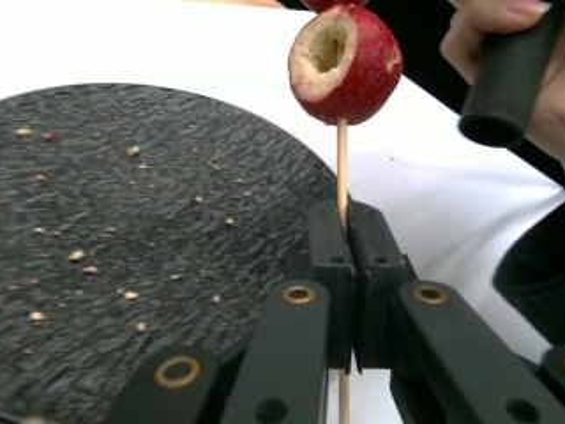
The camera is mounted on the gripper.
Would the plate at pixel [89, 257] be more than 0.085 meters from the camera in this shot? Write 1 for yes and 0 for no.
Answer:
1
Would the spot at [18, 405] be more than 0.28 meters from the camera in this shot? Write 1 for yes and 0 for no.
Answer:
0
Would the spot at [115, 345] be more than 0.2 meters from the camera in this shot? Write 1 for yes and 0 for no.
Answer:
0
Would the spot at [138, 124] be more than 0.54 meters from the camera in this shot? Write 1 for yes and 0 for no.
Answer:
0
